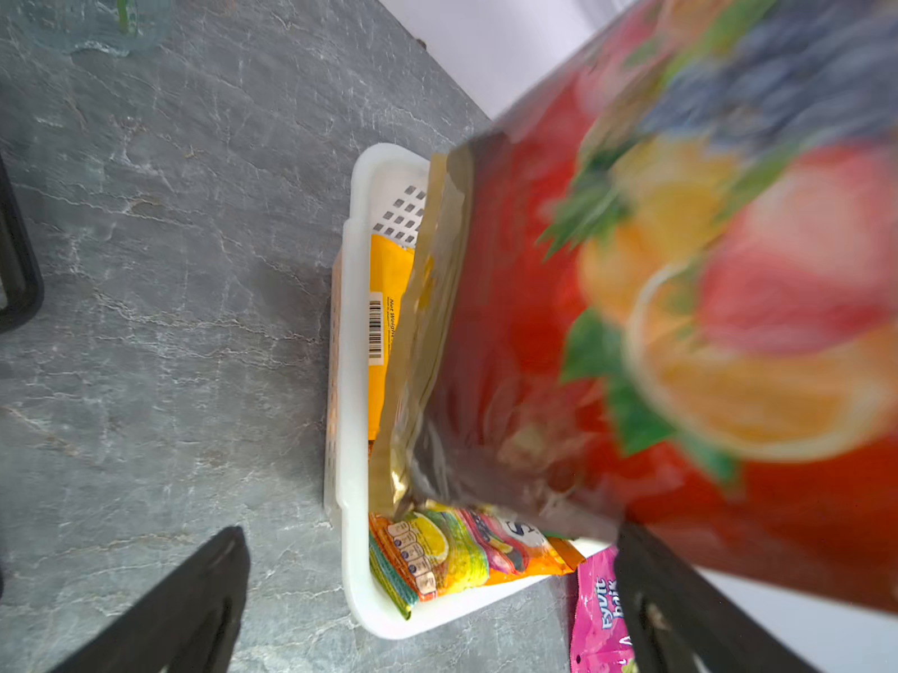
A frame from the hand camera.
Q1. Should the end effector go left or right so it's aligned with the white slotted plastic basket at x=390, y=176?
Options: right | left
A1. left

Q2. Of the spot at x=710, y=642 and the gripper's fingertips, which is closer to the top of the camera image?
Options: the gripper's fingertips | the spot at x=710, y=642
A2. the gripper's fingertips

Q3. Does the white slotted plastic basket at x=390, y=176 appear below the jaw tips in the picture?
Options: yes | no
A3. no

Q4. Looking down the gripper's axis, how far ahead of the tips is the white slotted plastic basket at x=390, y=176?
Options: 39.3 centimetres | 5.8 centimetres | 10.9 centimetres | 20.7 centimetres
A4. 20.7 centimetres

